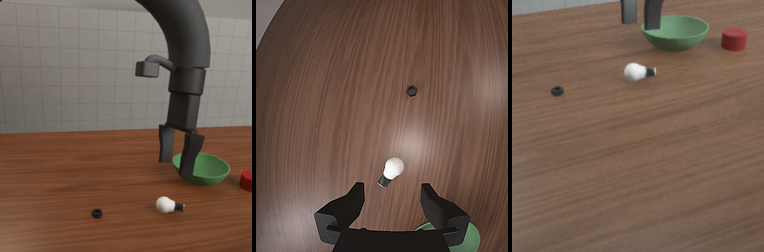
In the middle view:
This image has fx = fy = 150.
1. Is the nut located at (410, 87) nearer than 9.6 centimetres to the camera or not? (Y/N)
N
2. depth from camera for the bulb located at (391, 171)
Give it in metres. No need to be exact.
It's 0.21 metres away.
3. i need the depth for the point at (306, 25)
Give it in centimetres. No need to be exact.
It's 32 centimetres away.
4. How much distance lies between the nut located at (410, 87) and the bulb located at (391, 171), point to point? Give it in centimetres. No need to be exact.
My estimate is 13 centimetres.
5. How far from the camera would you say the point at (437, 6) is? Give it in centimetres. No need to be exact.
Approximately 24 centimetres.
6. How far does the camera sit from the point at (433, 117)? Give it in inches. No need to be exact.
9 inches or so.
